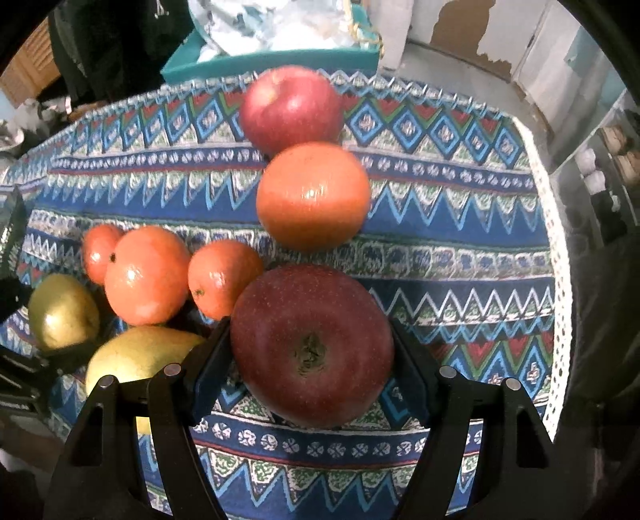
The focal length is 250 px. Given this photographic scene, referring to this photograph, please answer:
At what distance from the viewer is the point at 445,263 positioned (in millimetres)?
154

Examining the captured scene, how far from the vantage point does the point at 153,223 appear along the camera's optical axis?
0.18 m

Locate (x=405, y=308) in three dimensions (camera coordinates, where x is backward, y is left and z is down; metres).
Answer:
(-0.148, -0.061, 0.032)

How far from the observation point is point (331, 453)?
0.12 m

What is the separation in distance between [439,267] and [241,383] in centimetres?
15.3

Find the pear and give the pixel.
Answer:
(64, 310)

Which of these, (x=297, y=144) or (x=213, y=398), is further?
(x=297, y=144)

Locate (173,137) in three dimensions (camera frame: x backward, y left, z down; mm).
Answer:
(-195, 133, -119)

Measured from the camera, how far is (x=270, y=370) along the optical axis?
8.0 cm

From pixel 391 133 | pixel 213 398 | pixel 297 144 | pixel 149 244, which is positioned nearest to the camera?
pixel 213 398

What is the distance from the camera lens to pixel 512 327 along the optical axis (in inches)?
5.02

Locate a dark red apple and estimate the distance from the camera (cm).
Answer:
(312, 344), 8.1 cm

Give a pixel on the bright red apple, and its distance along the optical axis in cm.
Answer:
(290, 110), 13.1 cm

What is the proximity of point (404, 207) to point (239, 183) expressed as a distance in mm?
128

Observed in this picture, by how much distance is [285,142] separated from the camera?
0.469ft

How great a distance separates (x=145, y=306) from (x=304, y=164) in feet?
0.38

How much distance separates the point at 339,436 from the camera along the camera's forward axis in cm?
12.3

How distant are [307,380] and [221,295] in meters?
0.07

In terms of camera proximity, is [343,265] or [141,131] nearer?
[343,265]

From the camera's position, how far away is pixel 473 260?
0.494ft
